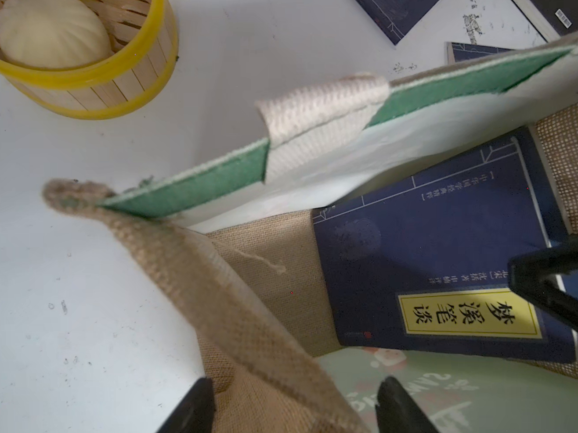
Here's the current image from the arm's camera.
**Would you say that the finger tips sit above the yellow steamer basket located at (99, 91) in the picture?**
no

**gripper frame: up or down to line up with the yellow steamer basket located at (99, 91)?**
up

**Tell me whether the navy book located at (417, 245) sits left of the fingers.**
no

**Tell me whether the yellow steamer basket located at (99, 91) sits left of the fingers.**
yes

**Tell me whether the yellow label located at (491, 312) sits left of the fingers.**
no

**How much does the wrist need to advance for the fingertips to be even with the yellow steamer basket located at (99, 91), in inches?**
8.4in

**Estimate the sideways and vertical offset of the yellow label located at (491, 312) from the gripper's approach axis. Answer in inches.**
right 5.3in and down 2.1in

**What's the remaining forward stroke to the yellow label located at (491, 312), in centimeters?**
9.2cm

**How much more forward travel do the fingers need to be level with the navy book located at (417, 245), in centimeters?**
13.8cm

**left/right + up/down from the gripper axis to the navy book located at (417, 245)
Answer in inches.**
right 3.8in and down 1.2in

